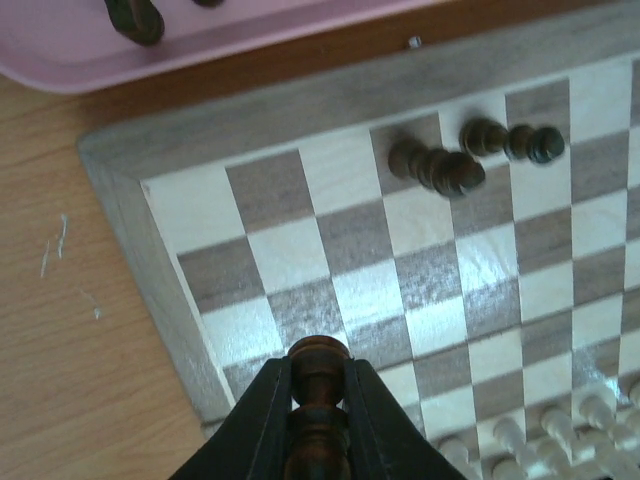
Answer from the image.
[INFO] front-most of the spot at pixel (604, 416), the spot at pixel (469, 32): the spot at pixel (469, 32)
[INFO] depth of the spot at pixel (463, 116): 16.6 cm
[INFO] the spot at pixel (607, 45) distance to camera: 16.7 cm
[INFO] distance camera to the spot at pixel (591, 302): 21.0 cm
